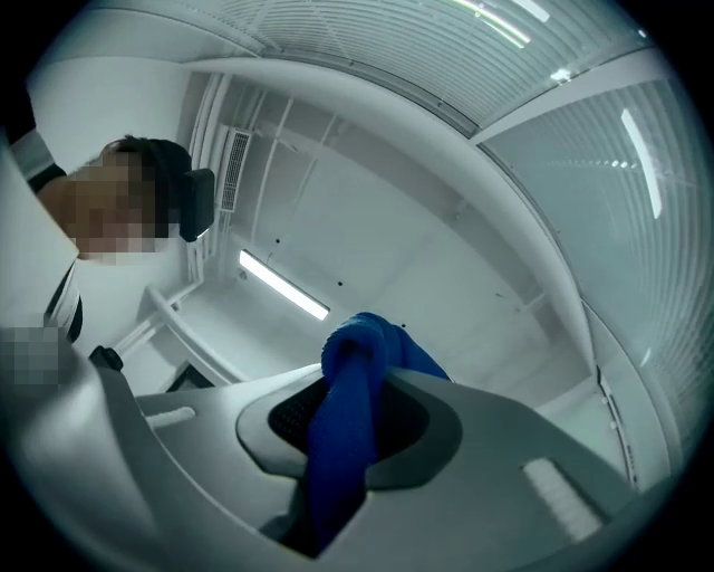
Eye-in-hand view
### Which is closer to where the photo was taken from, the point at 425,198 or the point at 388,239?
the point at 425,198

### Which has the larger depth value, the point at 279,331 or the strip light at 283,287?
the point at 279,331

### What's the camera's distance to the point at 287,179?
1.39 m

### How much distance separates the camera from the point at 292,175?
1.36 m

